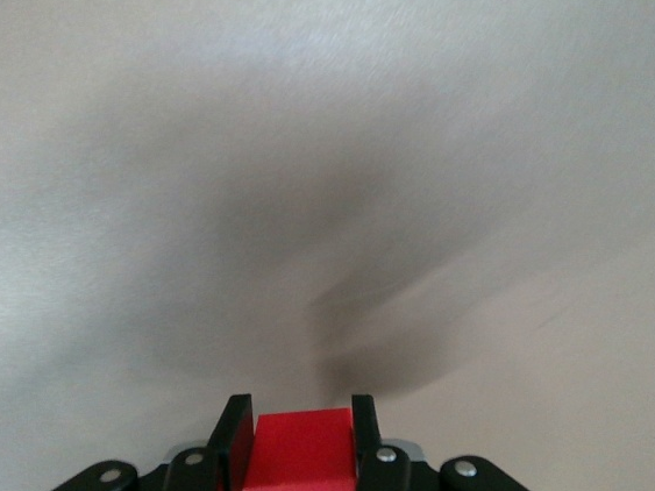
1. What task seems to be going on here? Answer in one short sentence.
The gripper seems to be holding a red block between its black jaws.
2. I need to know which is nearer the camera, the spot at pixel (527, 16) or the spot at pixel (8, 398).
The spot at pixel (527, 16).
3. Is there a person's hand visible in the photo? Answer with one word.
No
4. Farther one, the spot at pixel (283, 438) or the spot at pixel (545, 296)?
The spot at pixel (545, 296).
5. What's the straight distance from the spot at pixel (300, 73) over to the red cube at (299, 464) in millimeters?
130 millimeters.
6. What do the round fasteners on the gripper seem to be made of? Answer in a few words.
Shiny silver metal
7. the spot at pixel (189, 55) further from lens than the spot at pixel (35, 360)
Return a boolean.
False
